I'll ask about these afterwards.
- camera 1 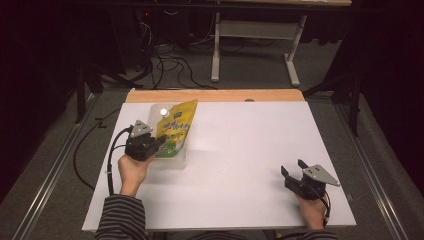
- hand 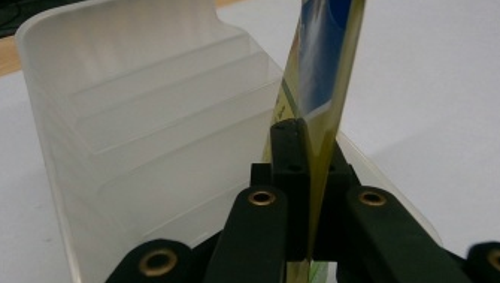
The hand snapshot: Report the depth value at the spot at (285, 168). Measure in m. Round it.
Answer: 0.08 m
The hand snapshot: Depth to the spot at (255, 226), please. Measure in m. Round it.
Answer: 0.06 m
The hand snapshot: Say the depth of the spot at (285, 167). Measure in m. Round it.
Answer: 0.08 m
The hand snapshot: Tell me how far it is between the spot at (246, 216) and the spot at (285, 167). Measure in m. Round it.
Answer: 0.02 m
